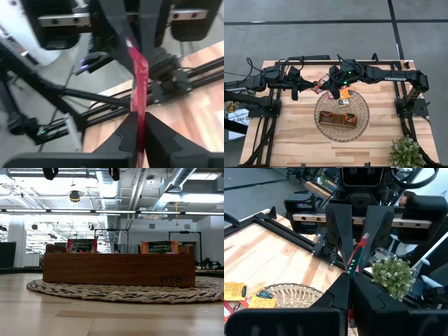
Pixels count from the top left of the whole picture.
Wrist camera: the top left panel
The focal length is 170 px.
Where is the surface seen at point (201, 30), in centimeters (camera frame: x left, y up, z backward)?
(-10.3, 6.2, -18.7)

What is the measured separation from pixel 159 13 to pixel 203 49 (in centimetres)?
55.4

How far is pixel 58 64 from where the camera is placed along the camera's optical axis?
4235 mm

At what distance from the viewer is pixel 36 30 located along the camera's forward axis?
0.169 m

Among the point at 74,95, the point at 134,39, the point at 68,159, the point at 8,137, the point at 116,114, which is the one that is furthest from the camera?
the point at 8,137

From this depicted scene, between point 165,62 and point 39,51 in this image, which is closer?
point 165,62

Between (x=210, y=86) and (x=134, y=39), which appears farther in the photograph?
(x=210, y=86)

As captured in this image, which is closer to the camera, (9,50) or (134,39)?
(134,39)

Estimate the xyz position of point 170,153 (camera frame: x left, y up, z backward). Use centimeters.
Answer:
(-2.1, -2.5, -5.9)

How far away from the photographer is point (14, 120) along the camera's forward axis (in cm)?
68.4

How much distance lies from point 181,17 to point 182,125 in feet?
1.175

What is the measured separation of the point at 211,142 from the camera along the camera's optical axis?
0.381 m

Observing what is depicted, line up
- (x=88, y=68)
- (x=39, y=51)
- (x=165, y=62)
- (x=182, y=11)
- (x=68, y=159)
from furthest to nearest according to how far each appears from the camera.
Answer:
1. (x=39, y=51)
2. (x=88, y=68)
3. (x=165, y=62)
4. (x=182, y=11)
5. (x=68, y=159)

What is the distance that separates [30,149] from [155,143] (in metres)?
2.599

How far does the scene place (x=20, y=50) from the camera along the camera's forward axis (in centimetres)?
440.1

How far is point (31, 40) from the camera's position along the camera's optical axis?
4.174 metres

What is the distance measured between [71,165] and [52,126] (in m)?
0.811

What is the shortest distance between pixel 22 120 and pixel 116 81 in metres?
1.699

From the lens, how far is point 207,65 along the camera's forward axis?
0.534 meters

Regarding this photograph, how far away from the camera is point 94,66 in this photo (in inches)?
36.16

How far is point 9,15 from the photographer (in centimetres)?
382.7

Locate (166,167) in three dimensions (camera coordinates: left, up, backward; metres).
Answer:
(-0.021, -0.033, -0.063)

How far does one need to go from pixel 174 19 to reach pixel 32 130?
28.84 inches
